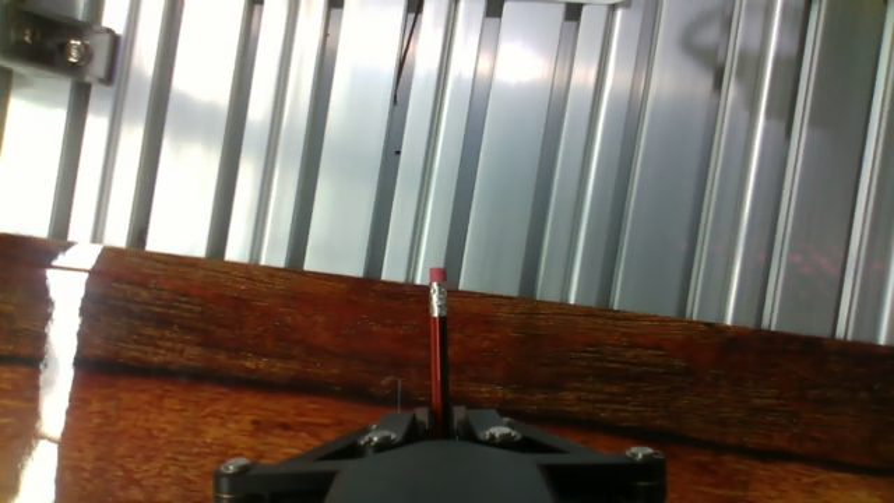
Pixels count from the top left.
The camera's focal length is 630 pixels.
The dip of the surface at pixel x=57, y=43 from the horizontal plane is 37 deg.
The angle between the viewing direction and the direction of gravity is 1 deg.
